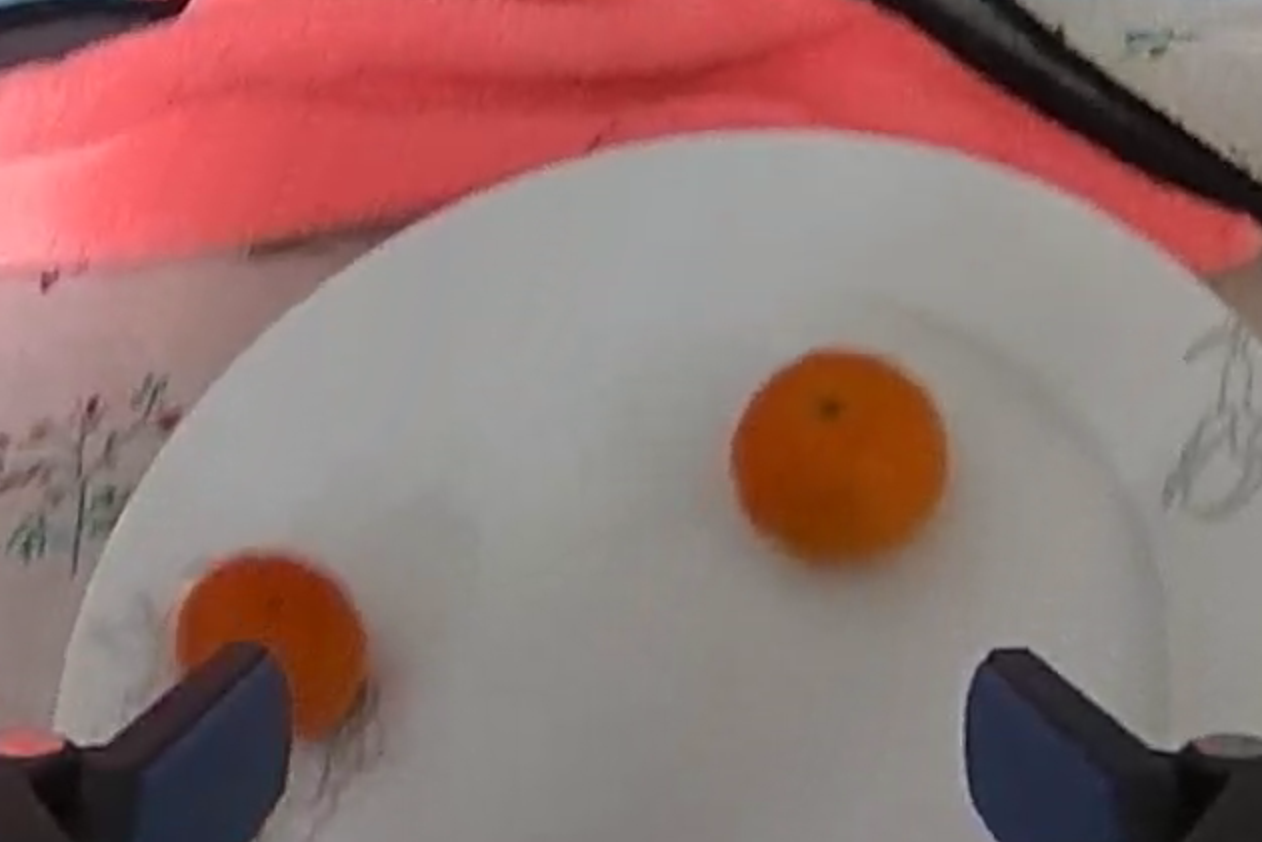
**Question:** To grasp the orange at (837, 455), what opening width is needed?
A) 249 mm
B) 65 mm
C) 127 mm
D) 33 mm
**Answer:** D

**Question:** Depth to the pink towel at (369, 57), please.
A) 468 mm
B) 304 mm
**Answer:** B

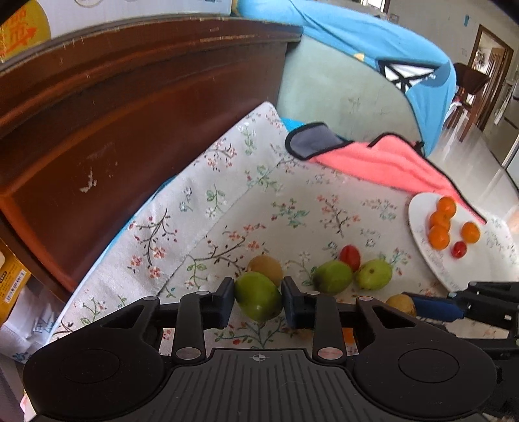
**Question:** To grasp the smooth green oval fruit at (256, 295), what opening width is needed?
A) 6 mm
B) 24 mm
C) 11 mm
**Answer:** B

**Question:** Depth to the blue garment at (350, 31), please.
A) 854 mm
B) 167 mm
C) 288 mm
D) 495 mm
**Answer:** C

